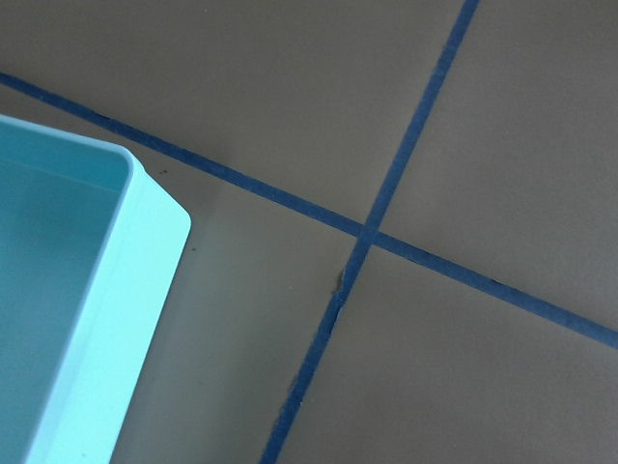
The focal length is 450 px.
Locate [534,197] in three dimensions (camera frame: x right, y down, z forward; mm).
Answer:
(150, -22, 299)

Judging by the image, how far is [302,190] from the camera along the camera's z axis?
32.1 cm

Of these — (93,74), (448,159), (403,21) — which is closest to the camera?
(448,159)

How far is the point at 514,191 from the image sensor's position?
0.990ft

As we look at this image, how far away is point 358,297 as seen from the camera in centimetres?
30.1

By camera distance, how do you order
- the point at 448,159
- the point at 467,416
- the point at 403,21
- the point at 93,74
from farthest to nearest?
the point at 93,74 > the point at 403,21 > the point at 448,159 > the point at 467,416

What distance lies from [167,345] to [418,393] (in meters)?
0.172

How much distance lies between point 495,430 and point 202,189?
254mm

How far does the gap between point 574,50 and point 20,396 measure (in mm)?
462

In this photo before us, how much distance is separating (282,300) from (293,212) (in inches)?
2.46

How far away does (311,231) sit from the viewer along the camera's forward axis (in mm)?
314

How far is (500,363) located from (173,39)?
342 millimetres

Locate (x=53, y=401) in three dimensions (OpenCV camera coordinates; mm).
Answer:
(-121, 81, 210)

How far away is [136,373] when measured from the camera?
303 millimetres

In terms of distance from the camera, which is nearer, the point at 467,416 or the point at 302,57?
the point at 467,416

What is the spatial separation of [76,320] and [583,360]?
0.289m

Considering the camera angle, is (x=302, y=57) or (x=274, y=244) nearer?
(x=274, y=244)

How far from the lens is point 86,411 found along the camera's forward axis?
245 millimetres

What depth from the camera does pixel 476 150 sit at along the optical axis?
0.311m

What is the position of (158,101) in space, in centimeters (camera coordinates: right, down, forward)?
(-11.9, -10.1, 35.2)

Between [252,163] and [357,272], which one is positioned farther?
[252,163]

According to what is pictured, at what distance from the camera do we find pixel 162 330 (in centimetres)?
31.4

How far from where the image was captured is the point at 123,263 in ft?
0.779
